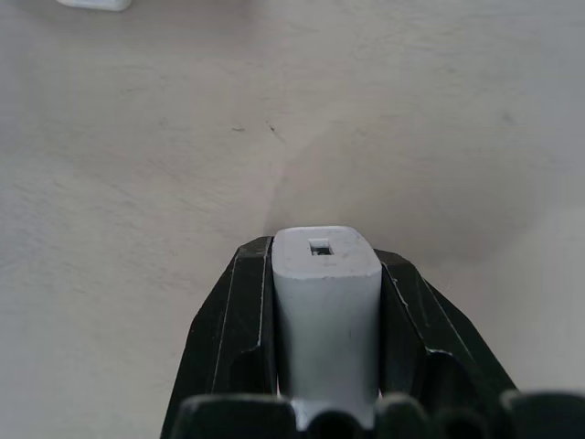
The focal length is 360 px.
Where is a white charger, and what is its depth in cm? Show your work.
Position in the image: (325, 267)
Edge pixels: (279, 328), (377, 326)
Span in pixels = √((377 − 279)² + (328 − 326)²) = 98 px
Physical span ≈ 2.0 cm
Depth = focal length × physical span / span in pixels = 360 × 2.0 / 98 = 7.3 cm
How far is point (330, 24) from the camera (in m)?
0.082
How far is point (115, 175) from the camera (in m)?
0.095
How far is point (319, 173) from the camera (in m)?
0.094
